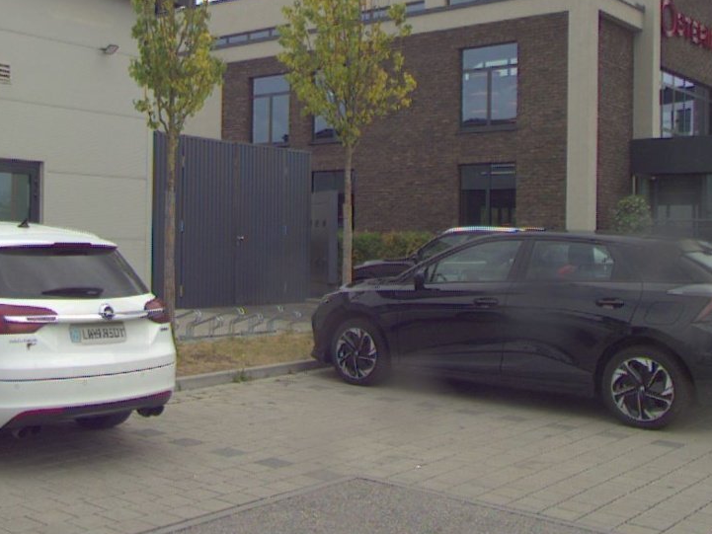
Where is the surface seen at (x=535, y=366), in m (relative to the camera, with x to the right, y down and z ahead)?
(1.46, 0.79, 8.53)

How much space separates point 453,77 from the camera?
25.7 m

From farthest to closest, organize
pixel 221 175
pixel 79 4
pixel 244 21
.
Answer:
1. pixel 244 21
2. pixel 221 175
3. pixel 79 4

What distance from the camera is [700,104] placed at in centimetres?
3293

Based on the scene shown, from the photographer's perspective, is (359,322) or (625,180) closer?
(359,322)

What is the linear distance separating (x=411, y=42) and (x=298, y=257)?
856cm

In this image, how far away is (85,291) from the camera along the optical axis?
5.81 meters

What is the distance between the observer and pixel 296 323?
521 inches

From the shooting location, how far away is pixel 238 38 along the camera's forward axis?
2966 cm

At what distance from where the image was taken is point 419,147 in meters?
26.2

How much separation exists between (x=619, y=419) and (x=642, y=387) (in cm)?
30

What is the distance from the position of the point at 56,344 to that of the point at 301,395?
10.4 ft

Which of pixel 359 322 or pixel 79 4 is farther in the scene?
pixel 79 4

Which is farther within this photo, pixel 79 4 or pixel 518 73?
pixel 518 73

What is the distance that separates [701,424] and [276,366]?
12.9 ft

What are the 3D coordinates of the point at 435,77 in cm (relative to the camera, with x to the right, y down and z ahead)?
(199, -478, 2591)

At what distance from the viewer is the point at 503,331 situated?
8.66 meters

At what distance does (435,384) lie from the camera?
31.0 feet

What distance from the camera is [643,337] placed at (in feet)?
27.3

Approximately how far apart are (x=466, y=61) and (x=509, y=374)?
18.0 meters

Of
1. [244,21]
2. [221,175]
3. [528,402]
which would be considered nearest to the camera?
[528,402]

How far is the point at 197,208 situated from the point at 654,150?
1362 centimetres

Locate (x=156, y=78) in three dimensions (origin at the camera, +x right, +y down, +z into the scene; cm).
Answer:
(-202, -183, 960)
